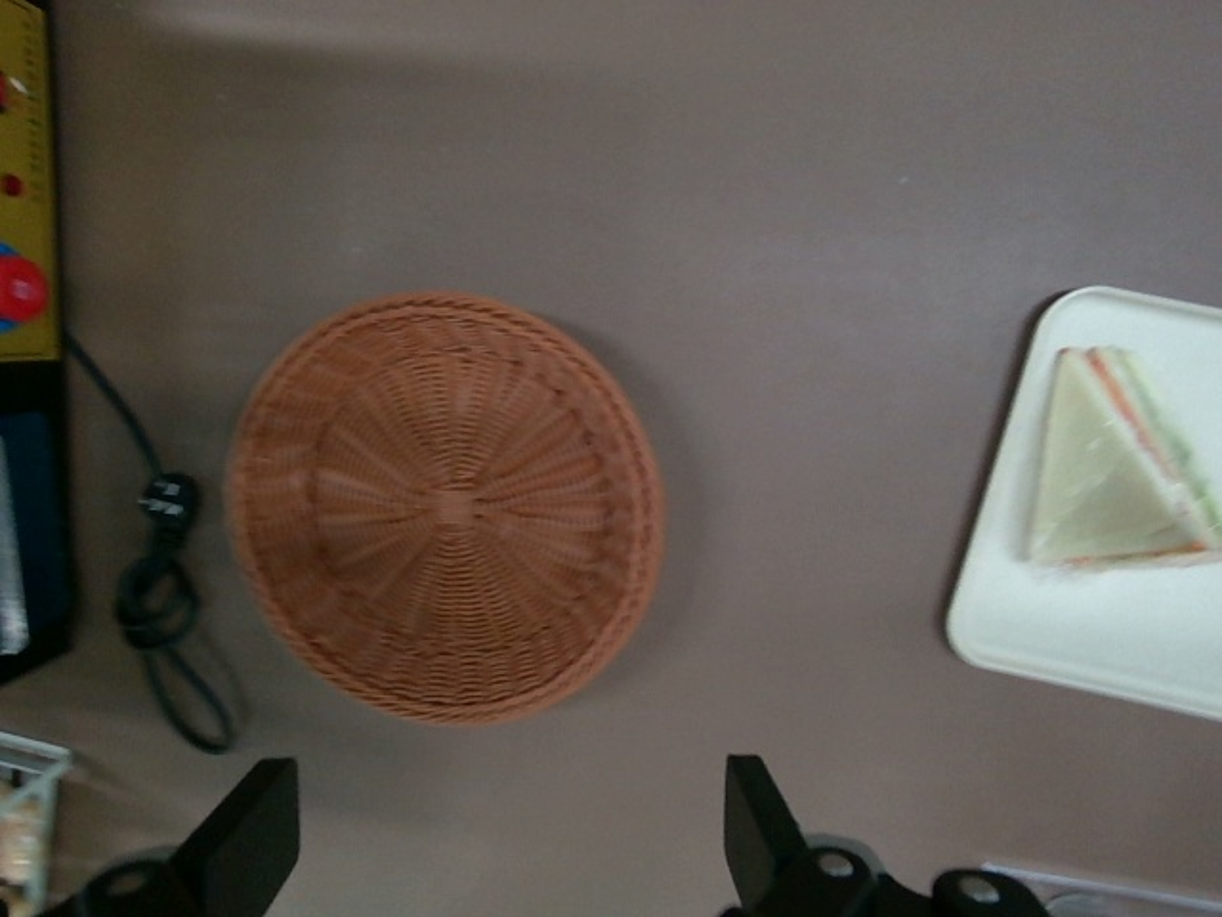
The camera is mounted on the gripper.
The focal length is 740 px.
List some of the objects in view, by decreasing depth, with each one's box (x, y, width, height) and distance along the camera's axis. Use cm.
- black power cable: [65, 334, 170, 421]; 57.5 cm
- yellow and black device: [0, 0, 71, 682]; 53.6 cm
- brown wicker basket: [227, 292, 436, 432]; 52.6 cm
- white tray: [947, 287, 275, 431]; 51.3 cm

